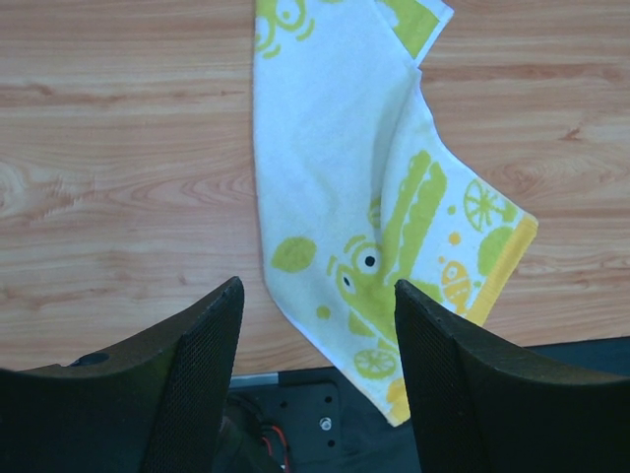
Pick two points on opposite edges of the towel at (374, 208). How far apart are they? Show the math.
True span ≈ 23.2 cm
Edge pixels: (260, 217), (508, 199)
Span in pixels = √((508 - 260)² + (217 - 199)²) = 249 px
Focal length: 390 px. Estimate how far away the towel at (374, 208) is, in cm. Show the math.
Distance = focal length · true span / span in pixels = 390 · 23.2 / 249 = 36.3 cm
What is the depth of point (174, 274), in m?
0.334
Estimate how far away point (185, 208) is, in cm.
33.4
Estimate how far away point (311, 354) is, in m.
0.347
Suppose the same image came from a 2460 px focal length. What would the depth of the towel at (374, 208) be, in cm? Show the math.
Distance = focal length · true span / span in pixels = 2460 · 23.2 / 249 = 229.2 cm
